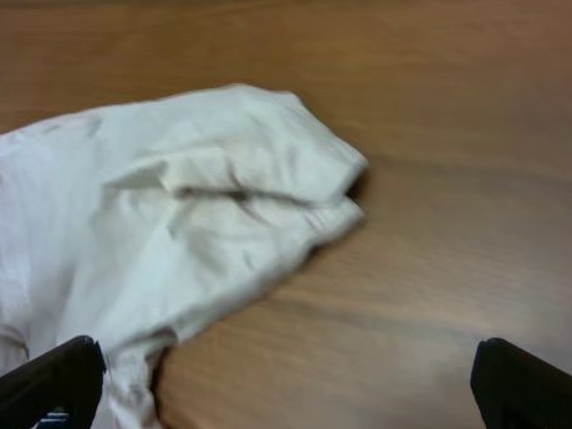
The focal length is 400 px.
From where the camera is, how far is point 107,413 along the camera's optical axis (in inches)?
12.00

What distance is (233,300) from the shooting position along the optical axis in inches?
11.37

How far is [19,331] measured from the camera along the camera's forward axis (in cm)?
36.8

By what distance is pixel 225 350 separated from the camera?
0.287 meters

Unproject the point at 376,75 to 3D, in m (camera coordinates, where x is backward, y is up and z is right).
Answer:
(-0.325, 0.113, 0.073)

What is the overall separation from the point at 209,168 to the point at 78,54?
33.6 cm

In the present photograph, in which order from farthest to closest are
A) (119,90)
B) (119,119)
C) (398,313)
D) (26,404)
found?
(119,90)
(119,119)
(398,313)
(26,404)

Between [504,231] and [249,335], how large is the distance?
18.1 centimetres

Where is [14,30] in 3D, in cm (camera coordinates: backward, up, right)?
(-60.1, 27.8, -40.9)

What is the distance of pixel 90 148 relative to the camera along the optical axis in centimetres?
39.7

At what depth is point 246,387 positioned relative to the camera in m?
0.272

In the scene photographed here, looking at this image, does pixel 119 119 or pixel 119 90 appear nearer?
pixel 119 119

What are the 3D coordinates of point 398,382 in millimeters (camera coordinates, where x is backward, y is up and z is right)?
(-239, -100, 67)

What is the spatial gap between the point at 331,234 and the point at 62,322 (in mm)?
249

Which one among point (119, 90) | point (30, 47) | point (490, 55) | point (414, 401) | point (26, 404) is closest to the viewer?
point (26, 404)

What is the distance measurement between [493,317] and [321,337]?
0.104 metres

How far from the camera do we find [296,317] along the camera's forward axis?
0.277 metres

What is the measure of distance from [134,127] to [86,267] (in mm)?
139

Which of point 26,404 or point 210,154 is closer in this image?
point 26,404

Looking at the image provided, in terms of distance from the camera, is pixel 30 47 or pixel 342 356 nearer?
pixel 342 356

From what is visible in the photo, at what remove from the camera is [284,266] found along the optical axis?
11.25 inches

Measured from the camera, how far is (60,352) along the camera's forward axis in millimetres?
81

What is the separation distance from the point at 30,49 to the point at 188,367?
521 millimetres
